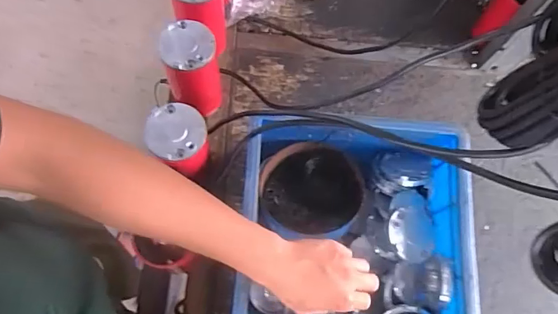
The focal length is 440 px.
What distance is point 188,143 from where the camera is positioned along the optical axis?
0.546m

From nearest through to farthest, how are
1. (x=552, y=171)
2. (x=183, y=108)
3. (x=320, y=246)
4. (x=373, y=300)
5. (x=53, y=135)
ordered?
(x=53, y=135)
(x=320, y=246)
(x=183, y=108)
(x=373, y=300)
(x=552, y=171)

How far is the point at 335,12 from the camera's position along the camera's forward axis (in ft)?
2.745

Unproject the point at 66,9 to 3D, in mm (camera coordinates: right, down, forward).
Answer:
(-859, -596, 1773)

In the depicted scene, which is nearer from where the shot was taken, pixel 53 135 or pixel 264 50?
pixel 53 135

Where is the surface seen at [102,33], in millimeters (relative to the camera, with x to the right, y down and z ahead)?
(-697, -486, 1737)

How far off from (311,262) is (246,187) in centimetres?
13.5

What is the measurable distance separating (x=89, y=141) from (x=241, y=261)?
0.629 feet

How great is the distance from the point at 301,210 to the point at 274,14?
37.5cm

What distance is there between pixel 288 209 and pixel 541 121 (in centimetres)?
38.3

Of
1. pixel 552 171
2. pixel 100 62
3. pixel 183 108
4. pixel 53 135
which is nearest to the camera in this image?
pixel 53 135

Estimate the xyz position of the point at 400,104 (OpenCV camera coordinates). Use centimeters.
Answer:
(21.5, -9.3, 78.6)

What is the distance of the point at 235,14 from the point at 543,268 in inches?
23.64

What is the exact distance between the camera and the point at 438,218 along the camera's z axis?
2.127 feet

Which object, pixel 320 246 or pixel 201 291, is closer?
pixel 320 246

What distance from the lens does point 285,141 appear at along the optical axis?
65.6 centimetres

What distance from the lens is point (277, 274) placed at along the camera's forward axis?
0.470 meters

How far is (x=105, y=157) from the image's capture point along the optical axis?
0.365 metres

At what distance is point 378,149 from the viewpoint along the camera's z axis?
67.6 cm

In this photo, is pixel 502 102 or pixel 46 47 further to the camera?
pixel 46 47

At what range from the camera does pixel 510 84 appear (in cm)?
36.3

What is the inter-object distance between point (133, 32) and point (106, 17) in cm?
13.2

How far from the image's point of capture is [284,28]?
0.806 m
